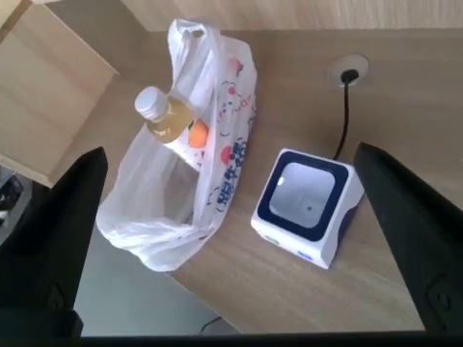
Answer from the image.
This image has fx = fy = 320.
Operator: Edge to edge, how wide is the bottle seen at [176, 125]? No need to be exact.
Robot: ~6 cm
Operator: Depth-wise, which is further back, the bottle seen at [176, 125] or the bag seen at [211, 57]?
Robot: the bag
